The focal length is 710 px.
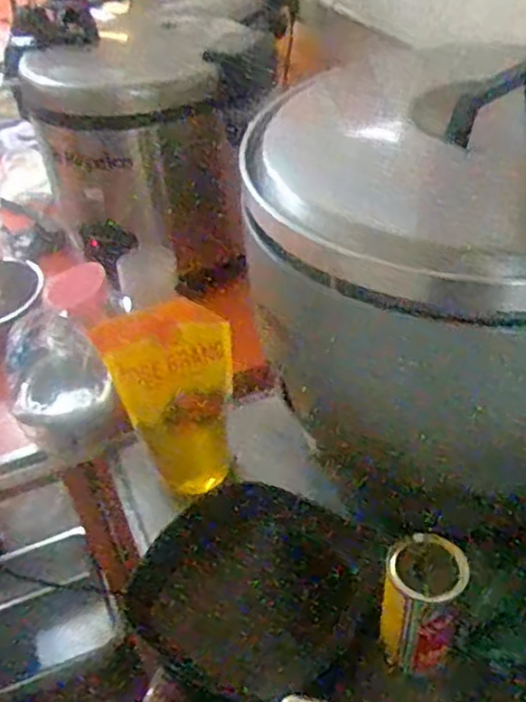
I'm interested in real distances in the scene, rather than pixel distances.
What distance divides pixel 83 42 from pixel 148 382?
0.633 meters

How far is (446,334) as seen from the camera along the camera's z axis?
0.673 metres

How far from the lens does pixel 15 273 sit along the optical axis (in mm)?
1148

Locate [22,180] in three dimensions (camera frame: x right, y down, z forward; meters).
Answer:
(-0.503, -0.353, 1.509)

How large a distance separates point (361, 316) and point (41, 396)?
1.491 ft

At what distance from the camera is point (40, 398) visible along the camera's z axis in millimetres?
911

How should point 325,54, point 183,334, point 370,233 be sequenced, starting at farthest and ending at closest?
point 325,54
point 183,334
point 370,233

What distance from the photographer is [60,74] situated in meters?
1.061

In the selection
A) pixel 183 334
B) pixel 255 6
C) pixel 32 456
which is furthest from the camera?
pixel 255 6

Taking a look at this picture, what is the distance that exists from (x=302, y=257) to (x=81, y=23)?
0.679m

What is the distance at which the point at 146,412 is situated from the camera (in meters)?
0.778

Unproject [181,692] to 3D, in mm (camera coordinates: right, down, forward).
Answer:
(-77, 324, 642)

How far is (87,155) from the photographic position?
3.276 feet

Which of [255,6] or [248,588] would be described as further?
[255,6]

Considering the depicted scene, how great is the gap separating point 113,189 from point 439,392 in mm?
598

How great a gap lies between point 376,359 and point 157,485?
30.6 centimetres

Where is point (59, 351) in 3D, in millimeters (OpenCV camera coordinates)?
(-278, 1, 964)

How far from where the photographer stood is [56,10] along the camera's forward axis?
1.170 metres

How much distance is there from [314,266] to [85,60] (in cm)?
64.9

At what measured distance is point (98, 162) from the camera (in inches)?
39.84

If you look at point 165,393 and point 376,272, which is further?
point 165,393

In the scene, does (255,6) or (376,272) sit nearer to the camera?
(376,272)

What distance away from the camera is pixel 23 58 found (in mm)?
1050
